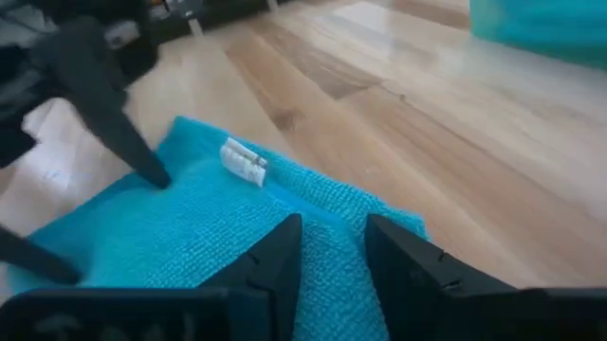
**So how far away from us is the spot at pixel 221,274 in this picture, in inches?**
approx. 2.5 in

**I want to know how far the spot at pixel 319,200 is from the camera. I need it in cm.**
approx. 12.5 cm

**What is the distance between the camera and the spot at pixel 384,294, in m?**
approx. 0.090 m

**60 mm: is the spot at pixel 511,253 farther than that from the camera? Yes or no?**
yes

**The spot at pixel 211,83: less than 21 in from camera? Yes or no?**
yes

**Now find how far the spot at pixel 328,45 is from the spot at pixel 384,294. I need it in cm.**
approx. 24.7 cm

